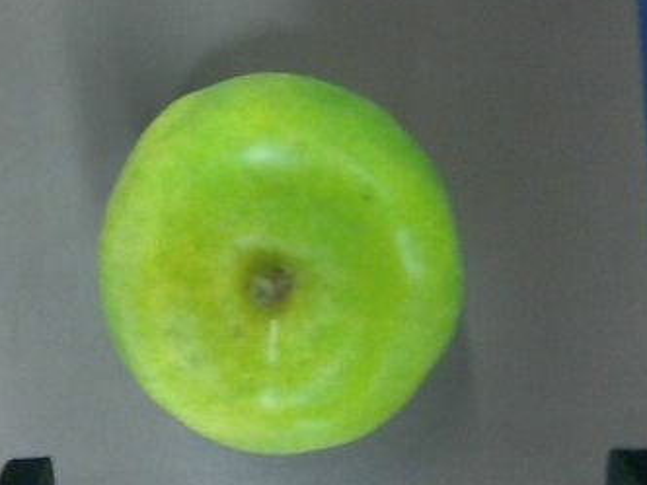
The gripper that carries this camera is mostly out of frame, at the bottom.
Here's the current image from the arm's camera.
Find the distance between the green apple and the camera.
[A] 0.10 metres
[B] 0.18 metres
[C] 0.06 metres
[B] 0.18 metres
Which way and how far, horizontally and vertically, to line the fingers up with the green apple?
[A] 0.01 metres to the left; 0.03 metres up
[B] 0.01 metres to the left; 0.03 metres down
[A] 0.01 metres to the left; 0.03 metres up
